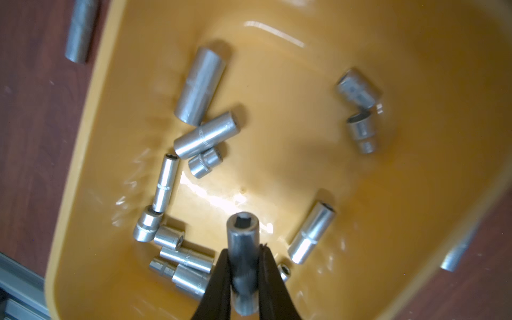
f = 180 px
<question>If a tool sweeps the slim socket @ 221,128 leftward in the camera image, does the slim socket @ 221,128 get closer to the smooth silver socket @ 319,219?</question>
<answer>no</answer>
<question>If a scanner moves across this frame left to right, which of the slim socket @ 221,128 or the smooth silver socket @ 319,219 gets scanned earlier?</question>
<answer>the slim socket</answer>
